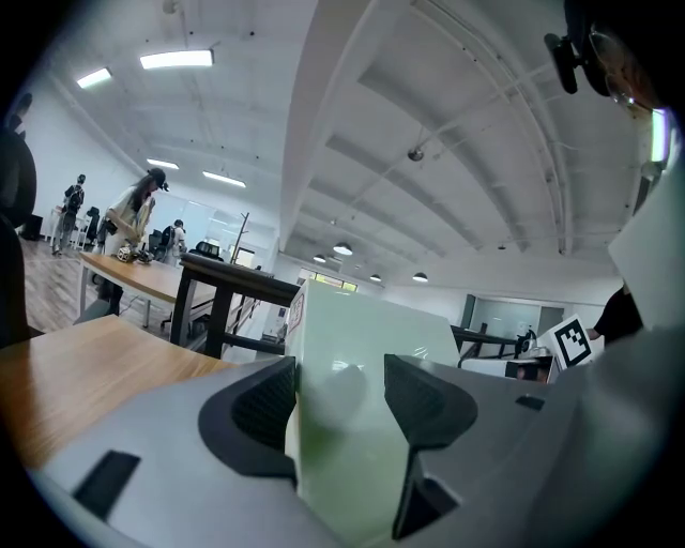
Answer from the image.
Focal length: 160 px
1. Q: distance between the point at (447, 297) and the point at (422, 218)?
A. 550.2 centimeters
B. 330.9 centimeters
B.
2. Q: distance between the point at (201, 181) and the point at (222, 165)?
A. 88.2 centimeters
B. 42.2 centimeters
A.
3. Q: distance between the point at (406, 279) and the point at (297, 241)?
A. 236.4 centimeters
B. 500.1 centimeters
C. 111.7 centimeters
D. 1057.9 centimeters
B.
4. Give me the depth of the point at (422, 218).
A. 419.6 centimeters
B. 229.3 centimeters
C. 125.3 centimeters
A.
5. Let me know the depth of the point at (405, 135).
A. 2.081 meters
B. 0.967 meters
A.
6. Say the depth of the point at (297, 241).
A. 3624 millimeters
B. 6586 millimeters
B.
